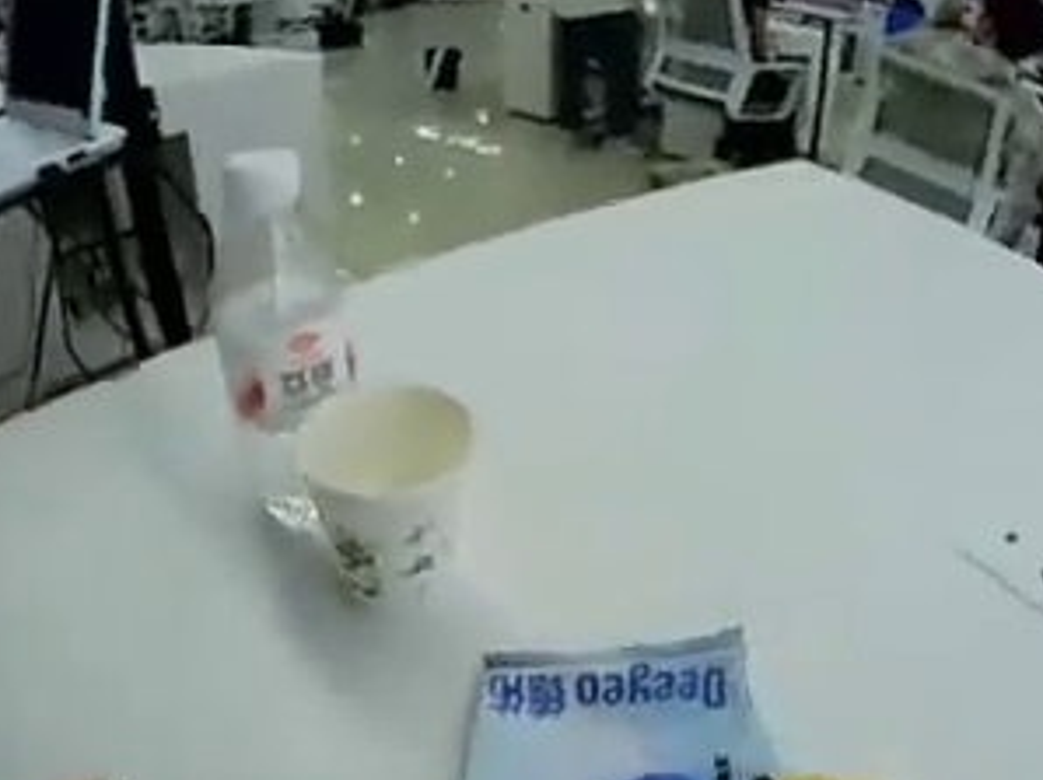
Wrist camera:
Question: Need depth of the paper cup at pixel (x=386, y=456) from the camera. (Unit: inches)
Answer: Around 11.3 inches

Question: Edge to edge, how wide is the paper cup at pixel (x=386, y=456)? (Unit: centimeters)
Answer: Around 5.4 centimeters

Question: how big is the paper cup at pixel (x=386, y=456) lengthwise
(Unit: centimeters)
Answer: Around 8.3 centimeters

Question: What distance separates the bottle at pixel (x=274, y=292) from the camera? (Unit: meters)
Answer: Around 0.283 meters

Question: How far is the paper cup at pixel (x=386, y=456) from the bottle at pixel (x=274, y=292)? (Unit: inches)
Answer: Around 3.1 inches

